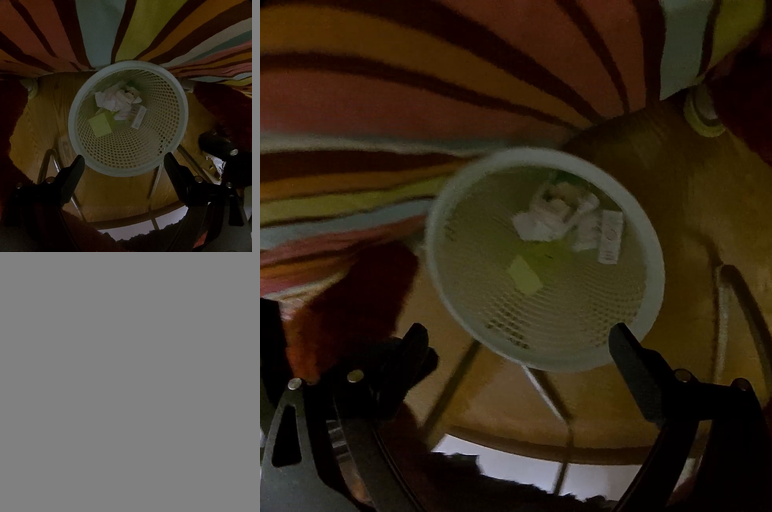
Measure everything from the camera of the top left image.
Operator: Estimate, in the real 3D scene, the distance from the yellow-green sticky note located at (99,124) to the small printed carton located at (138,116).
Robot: 13.3cm
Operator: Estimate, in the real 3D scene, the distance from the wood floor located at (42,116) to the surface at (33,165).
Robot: 25.0cm
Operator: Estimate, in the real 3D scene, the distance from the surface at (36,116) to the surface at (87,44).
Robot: 39.8cm
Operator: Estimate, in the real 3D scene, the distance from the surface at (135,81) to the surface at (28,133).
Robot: 44.3cm
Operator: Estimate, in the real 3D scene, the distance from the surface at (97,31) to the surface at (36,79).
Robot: 35.3cm
